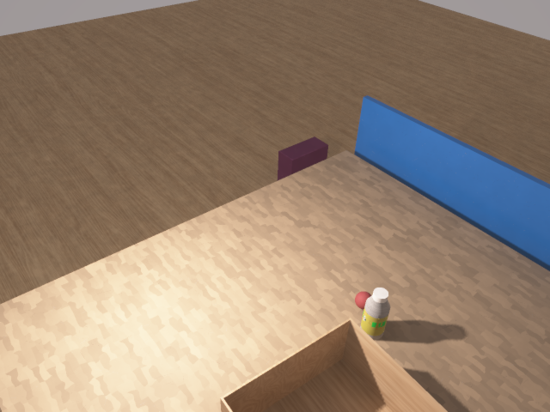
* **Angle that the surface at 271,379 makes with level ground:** 90 deg
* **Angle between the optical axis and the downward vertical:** 52 deg
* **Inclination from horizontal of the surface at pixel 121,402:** 0 deg
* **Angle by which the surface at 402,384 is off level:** 90 deg
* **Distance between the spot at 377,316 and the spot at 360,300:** 94 mm
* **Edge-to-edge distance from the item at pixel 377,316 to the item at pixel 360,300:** 23 mm
